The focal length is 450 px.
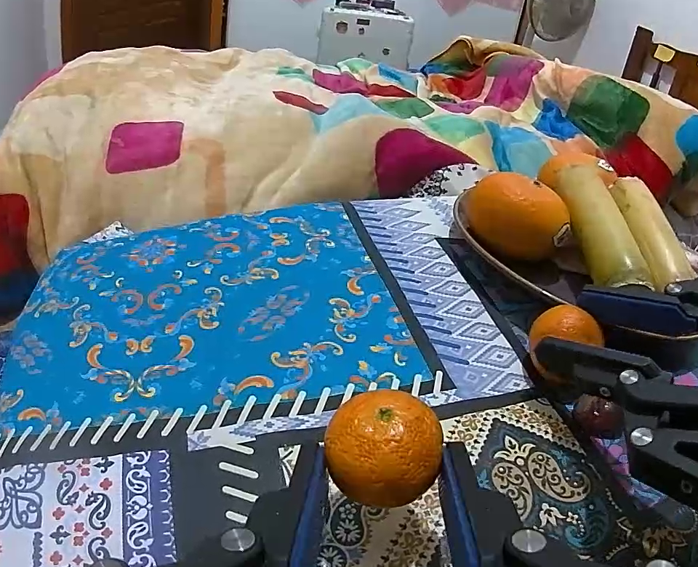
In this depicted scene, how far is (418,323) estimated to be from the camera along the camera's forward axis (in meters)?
0.217

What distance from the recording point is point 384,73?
99.4 cm

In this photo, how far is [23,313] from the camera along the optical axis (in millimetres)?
216

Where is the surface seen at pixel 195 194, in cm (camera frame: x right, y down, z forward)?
(-15.9, -9.5, 44.1)

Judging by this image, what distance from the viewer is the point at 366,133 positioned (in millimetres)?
477

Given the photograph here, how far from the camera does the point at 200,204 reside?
1.438 feet

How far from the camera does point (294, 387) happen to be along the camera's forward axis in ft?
0.581

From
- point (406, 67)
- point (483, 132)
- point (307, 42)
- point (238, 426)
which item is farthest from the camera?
point (307, 42)

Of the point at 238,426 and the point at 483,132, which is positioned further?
the point at 483,132

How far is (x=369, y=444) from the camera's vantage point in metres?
0.104

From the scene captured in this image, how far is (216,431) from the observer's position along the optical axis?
15.6 centimetres

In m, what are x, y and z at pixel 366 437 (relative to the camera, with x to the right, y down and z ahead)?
(0.004, 0.038, 0.105)

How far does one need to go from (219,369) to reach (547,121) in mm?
803

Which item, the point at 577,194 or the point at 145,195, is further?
the point at 145,195

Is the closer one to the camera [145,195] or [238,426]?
[238,426]

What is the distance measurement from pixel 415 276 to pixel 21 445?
0.708ft

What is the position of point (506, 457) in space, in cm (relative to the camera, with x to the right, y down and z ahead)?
(6.0, 6.5, 15.3)

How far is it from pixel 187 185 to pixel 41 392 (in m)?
0.321

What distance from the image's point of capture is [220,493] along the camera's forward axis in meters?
0.134

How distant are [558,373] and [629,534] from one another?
74mm

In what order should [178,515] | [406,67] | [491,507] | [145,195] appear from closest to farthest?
[491,507]
[178,515]
[145,195]
[406,67]

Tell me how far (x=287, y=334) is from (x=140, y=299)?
0.274 feet

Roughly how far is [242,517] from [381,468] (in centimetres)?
5.9
